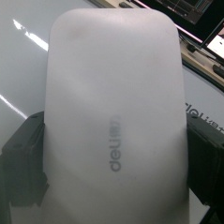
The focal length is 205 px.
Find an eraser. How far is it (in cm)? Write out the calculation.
Pixel: (116, 108)
Opposite edges: (44, 116), (186, 116)
Apparent size = 186 - 44 = 142 px
True size ≈ 6.0 cm
Distance from the camera = focal length × true size / apparent size = 205 × 6.0 / 142 = 8.7 cm
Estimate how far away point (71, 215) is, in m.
0.085
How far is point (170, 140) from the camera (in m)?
0.083
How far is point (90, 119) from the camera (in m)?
0.083
